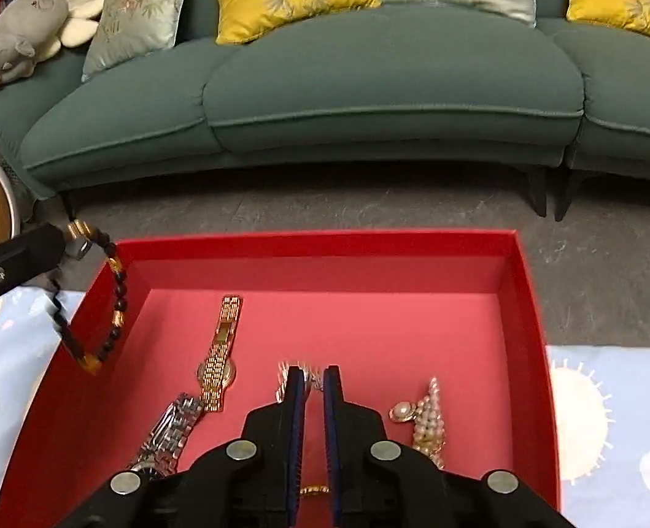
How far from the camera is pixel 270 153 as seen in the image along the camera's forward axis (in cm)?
72.2

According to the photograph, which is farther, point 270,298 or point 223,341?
point 270,298

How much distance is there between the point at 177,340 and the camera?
0.22 m

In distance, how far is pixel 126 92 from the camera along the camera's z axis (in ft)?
2.41

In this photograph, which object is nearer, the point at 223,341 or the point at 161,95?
the point at 223,341

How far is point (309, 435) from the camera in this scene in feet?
0.55

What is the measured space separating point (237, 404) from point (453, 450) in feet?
0.36

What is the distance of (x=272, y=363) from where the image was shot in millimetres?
199

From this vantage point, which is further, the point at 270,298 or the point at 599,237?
the point at 599,237

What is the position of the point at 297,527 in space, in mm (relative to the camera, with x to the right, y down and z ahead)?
(-11, 116, 137)

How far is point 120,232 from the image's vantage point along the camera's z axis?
1006mm

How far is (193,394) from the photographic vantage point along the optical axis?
192mm

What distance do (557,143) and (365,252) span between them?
0.60 m

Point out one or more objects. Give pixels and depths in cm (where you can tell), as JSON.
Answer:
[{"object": "red tray", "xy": [526, 303], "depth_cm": 15.0}, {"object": "gold watch", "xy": [220, 355], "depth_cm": 20.0}, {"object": "bracelet", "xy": [109, 310]}, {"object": "thin silver chain", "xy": [314, 378]}]

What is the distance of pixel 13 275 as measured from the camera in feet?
0.34

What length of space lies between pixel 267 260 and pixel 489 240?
0.12 metres

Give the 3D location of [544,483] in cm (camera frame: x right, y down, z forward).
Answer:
(7.9, 7.7, 10.1)

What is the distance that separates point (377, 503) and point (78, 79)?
1428mm
